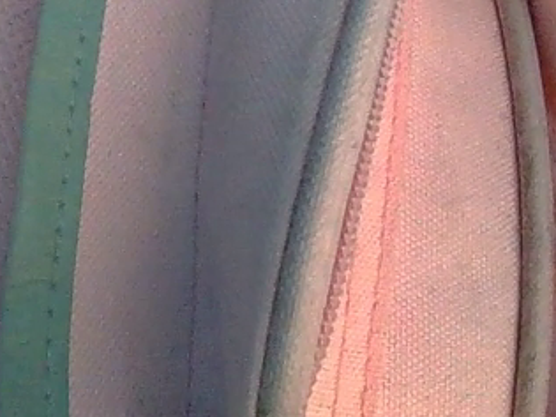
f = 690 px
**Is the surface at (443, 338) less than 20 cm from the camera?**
yes

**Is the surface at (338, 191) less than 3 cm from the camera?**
no

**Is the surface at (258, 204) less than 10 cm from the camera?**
yes

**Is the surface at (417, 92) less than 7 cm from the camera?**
no

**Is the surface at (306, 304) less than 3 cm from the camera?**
no

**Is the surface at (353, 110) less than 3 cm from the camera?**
no

